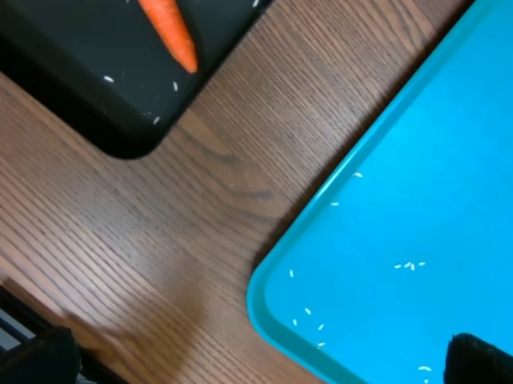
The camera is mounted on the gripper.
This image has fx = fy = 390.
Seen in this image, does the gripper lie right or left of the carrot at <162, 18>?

Right.

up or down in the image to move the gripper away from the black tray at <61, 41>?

Down.

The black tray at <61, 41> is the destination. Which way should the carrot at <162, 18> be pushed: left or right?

Left.

